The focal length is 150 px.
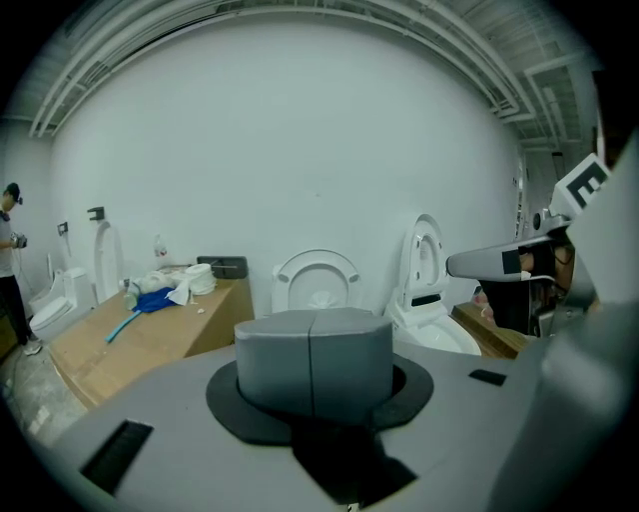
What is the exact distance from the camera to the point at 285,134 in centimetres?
64.9

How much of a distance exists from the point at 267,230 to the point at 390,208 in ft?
2.417

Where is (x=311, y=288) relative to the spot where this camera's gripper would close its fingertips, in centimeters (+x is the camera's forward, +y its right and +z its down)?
(46.9, -3.5, 6.8)

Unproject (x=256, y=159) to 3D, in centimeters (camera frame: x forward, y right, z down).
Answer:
(66.3, -31.8, -50.5)

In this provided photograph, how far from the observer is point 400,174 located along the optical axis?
79.5 cm

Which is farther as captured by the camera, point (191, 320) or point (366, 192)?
point (366, 192)

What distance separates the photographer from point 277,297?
548mm

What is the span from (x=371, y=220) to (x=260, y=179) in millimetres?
660

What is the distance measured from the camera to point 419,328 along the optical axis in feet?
2.372

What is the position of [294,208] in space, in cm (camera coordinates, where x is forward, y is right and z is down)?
(76.4, -12.6, -25.8)

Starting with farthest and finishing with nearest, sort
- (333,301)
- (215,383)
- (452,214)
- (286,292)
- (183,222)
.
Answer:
(452,214)
(183,222)
(333,301)
(286,292)
(215,383)

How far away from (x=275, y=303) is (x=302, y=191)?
0.564m

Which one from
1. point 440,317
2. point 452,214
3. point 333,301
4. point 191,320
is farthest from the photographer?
point 452,214

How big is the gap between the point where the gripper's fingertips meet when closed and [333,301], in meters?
0.508

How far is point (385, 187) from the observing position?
806 millimetres

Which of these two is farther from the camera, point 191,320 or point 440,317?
point 440,317

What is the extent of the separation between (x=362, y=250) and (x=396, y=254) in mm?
255

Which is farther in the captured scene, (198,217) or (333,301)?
(198,217)

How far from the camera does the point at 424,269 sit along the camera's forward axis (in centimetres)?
84.1

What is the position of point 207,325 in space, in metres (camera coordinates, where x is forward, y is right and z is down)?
(0.364, -0.328, 0.202)

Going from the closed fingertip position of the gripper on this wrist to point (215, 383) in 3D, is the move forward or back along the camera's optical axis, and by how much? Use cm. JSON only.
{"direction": "back", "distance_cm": 5.4}

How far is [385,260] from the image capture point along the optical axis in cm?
92.9

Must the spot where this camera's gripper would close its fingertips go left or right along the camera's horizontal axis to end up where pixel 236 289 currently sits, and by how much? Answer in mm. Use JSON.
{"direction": "left", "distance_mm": 374}

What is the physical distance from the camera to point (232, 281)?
2.109ft

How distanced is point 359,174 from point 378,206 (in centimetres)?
21.6

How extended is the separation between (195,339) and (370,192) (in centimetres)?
99.6

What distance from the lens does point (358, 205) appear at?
2.667 feet
